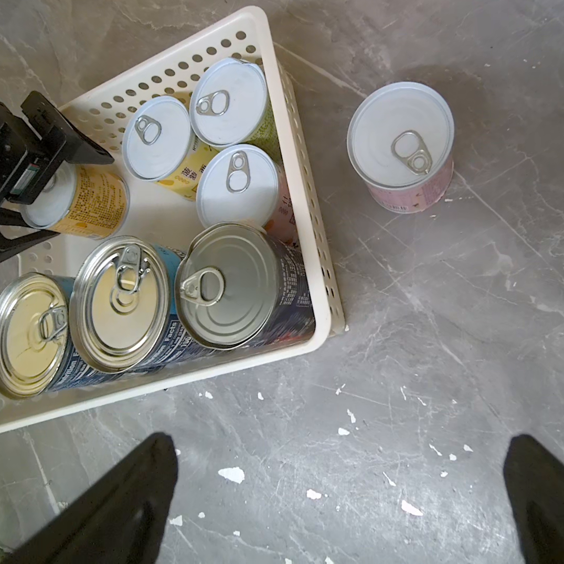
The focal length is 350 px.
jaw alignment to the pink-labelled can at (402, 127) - Right 2.0 inches, up 1.9 inches.
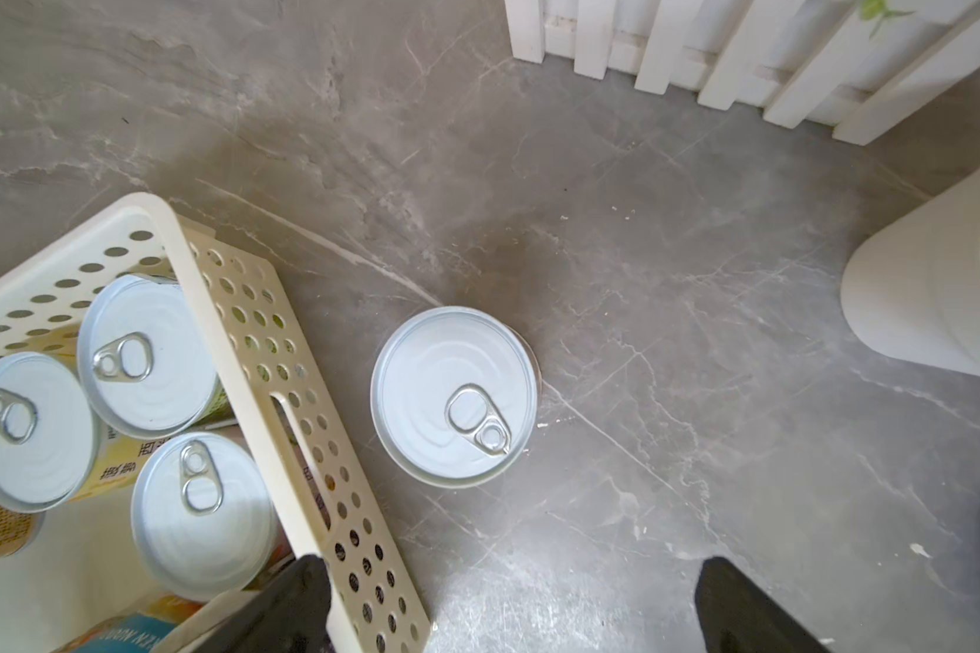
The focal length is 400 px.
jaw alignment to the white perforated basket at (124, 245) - Left 7.1 inches, up 1.8 inches.
